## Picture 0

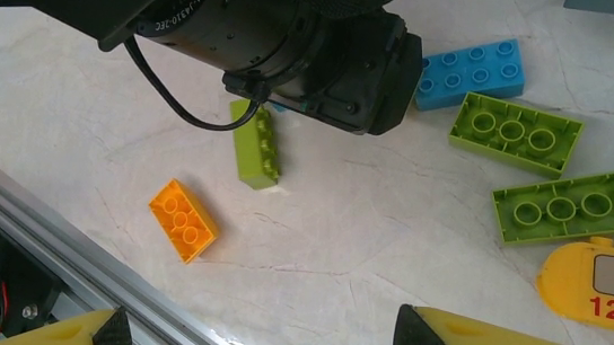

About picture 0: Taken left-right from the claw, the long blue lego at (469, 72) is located 13.4 cm to the right.
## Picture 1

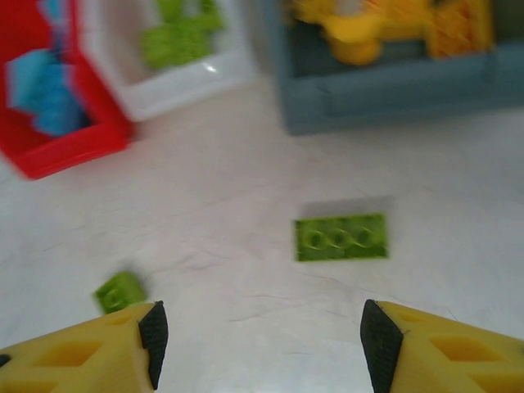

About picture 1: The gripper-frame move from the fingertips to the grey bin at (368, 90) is 6.6 cm to the right, 4.5 cm up and 13.9 cm forward.
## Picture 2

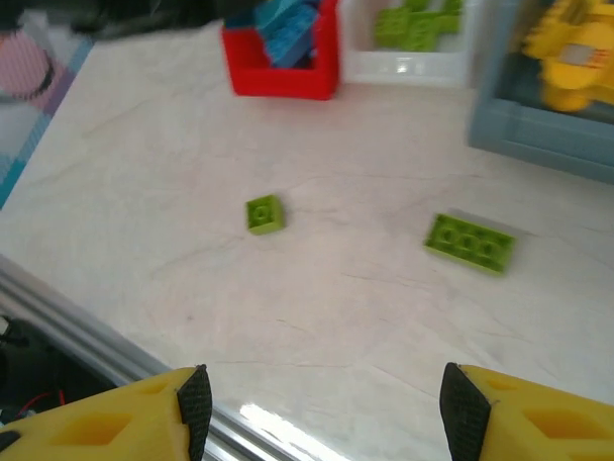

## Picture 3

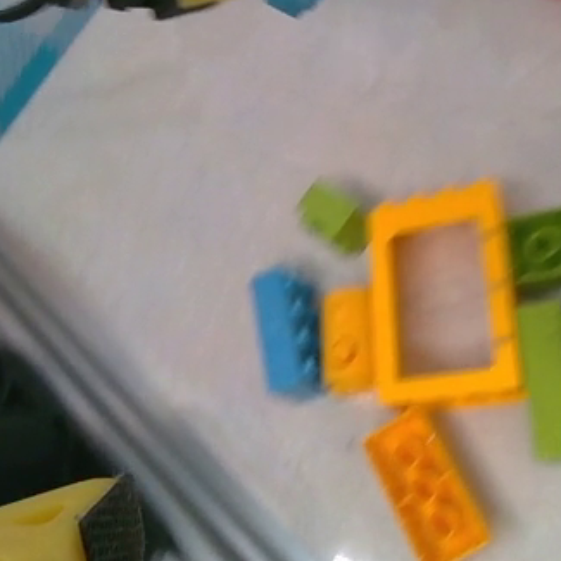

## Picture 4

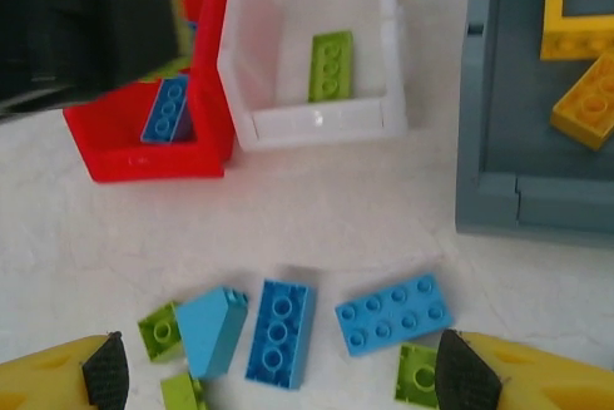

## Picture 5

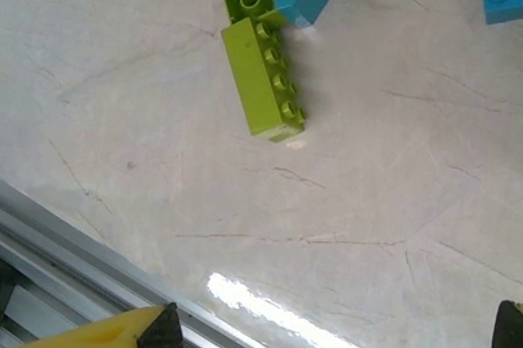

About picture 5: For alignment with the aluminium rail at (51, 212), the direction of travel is left.
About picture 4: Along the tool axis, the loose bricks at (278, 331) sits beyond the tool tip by 17.1 cm.
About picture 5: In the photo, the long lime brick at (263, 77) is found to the left of the gripper.
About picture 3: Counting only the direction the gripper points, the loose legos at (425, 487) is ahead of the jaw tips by 15.3 cm.
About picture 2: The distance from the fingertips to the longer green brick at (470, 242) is 25.4 cm.
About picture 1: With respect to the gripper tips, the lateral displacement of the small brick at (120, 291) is 11.9 cm to the left.
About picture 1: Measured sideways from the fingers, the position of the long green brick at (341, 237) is 5.7 cm to the right.
